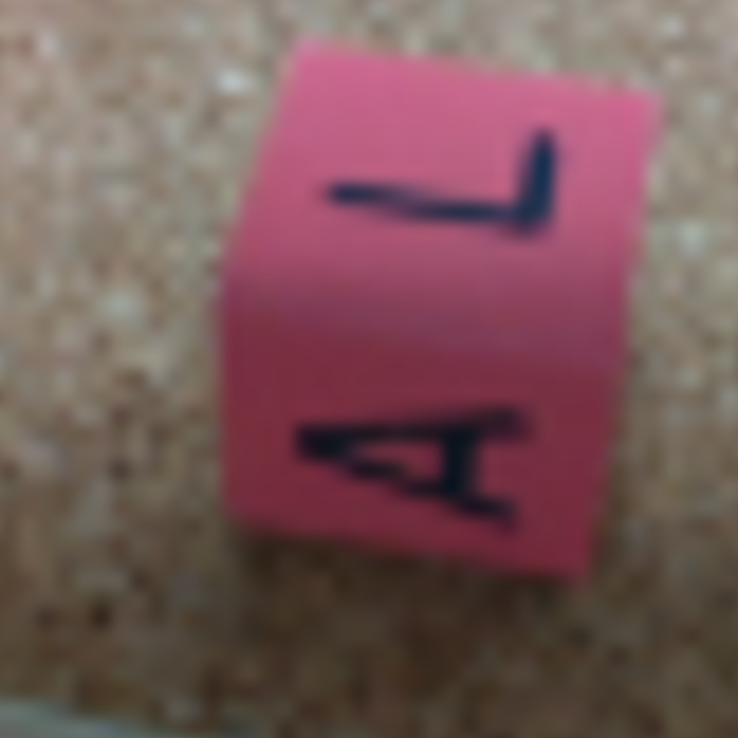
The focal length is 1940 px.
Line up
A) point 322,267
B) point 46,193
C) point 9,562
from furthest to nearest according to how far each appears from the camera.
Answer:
point 46,193, point 9,562, point 322,267

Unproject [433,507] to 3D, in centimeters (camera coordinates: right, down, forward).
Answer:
(0.6, 1.3, 17.9)

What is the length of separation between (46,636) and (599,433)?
5.6 centimetres

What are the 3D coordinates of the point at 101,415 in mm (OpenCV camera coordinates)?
(-27, 5, 199)

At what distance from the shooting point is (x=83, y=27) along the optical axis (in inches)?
9.24

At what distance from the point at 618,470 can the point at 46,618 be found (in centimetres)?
5.8

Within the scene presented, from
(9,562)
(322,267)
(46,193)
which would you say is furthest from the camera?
(46,193)

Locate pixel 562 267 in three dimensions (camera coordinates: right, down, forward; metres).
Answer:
(0.016, -0.009, 0.163)

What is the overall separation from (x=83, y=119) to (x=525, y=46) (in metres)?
0.053

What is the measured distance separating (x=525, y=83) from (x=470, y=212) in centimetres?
1.7

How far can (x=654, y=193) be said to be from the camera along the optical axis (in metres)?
0.217

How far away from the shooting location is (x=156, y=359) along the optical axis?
0.203 meters

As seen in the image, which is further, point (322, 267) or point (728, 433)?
point (728, 433)

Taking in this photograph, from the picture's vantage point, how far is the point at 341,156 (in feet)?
0.560

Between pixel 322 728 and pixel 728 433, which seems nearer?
pixel 322 728

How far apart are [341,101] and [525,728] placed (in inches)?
2.33

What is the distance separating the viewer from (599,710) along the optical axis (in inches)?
6.96

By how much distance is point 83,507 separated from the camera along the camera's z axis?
191 mm

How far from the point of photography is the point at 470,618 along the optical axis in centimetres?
18.3

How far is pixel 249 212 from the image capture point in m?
0.167

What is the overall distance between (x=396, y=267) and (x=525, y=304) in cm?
1.1

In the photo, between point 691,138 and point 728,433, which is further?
point 691,138

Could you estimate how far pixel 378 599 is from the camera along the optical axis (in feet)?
0.605
